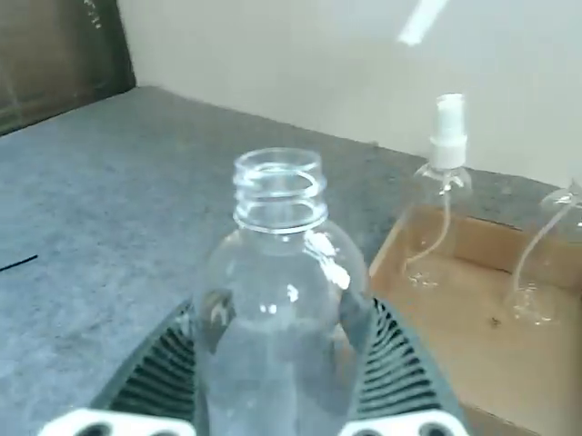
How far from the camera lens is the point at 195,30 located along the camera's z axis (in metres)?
0.600

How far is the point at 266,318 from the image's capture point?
8.8 cm

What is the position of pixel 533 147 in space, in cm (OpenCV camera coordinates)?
(23.2, -7.1, 41.2)

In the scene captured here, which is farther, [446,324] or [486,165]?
[486,165]

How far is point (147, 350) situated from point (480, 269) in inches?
11.60

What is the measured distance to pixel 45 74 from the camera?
0.648 m

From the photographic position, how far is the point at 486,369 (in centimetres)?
25.8

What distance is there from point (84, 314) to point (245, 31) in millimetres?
411

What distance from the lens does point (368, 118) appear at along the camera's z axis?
1.647ft

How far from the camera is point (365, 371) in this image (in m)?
0.096

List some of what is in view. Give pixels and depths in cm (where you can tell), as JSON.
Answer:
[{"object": "box", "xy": [455, 345], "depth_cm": 27.2}, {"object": "clear bottle", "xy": [277, 301]}]

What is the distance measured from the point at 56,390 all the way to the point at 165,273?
4.35 inches

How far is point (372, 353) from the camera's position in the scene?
0.322ft

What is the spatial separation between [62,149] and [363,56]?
1.311 feet

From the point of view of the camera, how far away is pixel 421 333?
0.281 meters

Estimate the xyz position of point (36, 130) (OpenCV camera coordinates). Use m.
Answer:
(-0.379, -0.126, 0.588)

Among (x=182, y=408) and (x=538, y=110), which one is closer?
(x=182, y=408)

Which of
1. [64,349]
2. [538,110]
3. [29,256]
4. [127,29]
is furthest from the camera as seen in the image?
[127,29]
